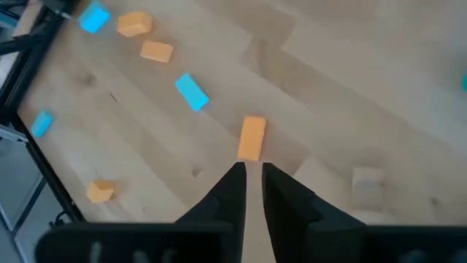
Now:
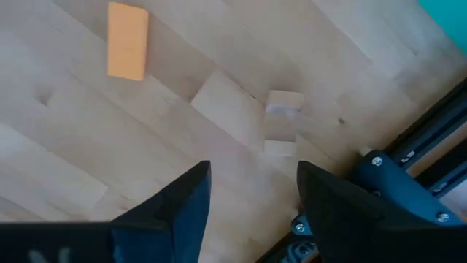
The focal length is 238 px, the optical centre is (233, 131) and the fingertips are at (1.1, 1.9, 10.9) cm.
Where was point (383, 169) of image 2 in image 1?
out of view
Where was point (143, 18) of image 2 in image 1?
[263, 123]
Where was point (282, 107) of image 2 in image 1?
[364, 181]
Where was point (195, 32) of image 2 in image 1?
[296, 131]
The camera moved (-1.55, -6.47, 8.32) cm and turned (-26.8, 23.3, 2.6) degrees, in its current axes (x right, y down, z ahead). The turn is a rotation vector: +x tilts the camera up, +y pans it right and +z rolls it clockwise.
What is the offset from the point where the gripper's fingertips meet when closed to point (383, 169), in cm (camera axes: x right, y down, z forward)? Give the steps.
In image 1: out of view, so can't triangulate
Depth ≈ 22.6 cm
Right of the camera ≈ 14.4 cm
Down from the camera ≈ 3.6 cm
From the fingertips = (right, down, depth) - fingertips = (14.4, 3.6, 22.6) - (1.1, 1.9, 10.9) = (13.3, 1.7, 11.7) cm
Between the fingers? no
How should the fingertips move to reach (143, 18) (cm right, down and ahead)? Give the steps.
In image 1: (263, 123)
Lens distortion: small
With the camera's turn undone = (263, 123) rotated by (26.8, -23.3, -2.6) degrees = (156, -3)
Shift in y = -3 - 18 = -21 px
Pixels from centre = -3 - 131 = -134 px
Depth = (focal length × move down - pixels from centre × move ahead) / shift = (238 × (-6.47) - (-134) × 8.32) / (-21) = (-1539.86 - (-1114.88)) / (-21) = -424.98 / (-21) = 20.2 cm
Right of the camera = (x - centre x) × depth / focal length = (143 - 233) × 20.2 / 238 = -7.6 cm
Down from the camera = (y - centre y) × depth / focal length = (18 - 131) × 20.2 / 238 = -9.6 cm
From the fingertips = (right, down, depth) - fingertips = (-7.6, -9.6, 20.2) - (1.1, 1.9, 10.9) = (-8.7, -11.5, 9.3) cm
Between the fingers? no
